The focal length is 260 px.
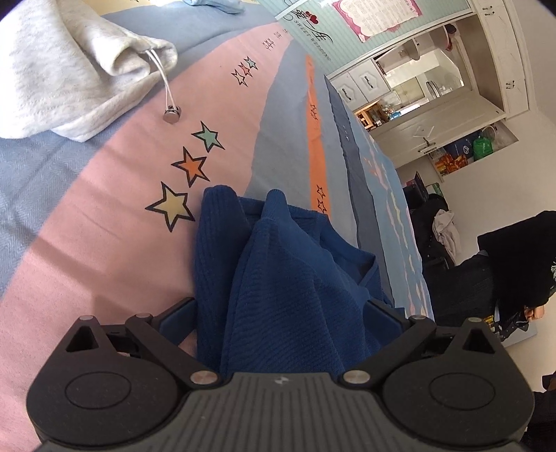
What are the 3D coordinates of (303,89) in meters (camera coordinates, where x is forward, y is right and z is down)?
(0.581, 0.056, -0.383)

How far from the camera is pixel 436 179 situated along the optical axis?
224.8cm

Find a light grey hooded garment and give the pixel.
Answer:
(63, 66)

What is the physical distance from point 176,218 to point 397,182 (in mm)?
1235

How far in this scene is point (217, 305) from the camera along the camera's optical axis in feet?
0.49

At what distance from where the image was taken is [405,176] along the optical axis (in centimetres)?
232.6

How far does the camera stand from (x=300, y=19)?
1.46m

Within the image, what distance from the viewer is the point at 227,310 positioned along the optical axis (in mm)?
152

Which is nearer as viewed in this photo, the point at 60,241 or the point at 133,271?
the point at 60,241

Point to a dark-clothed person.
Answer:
[518,264]

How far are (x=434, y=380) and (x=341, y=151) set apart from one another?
63.0 cm

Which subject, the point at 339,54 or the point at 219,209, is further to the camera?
the point at 339,54

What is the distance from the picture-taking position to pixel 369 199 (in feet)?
2.12

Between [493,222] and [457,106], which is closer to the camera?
[493,222]

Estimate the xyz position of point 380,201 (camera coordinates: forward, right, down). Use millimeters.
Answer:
(767, 311, -121)

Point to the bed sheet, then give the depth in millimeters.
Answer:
[115, 216], 128 millimeters

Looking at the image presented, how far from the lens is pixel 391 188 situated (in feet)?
3.56

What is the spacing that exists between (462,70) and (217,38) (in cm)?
335.3

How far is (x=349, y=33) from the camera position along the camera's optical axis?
59.98 inches

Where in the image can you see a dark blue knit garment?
[278,289]

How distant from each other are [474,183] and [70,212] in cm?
275.8
